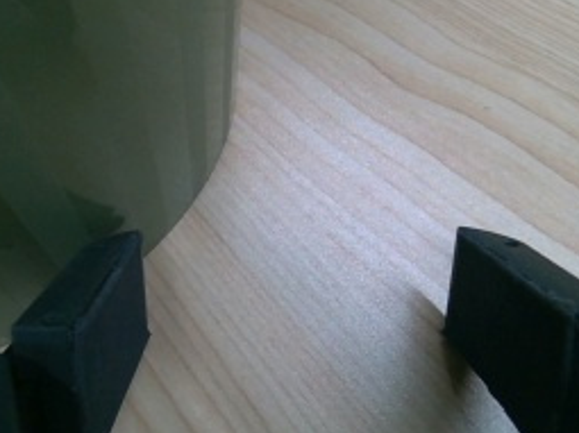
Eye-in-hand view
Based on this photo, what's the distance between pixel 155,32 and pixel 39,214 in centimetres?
roughly 3.2 cm

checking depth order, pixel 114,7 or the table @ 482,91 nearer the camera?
Going with pixel 114,7.

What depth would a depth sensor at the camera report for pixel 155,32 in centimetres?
7.3 cm or so.

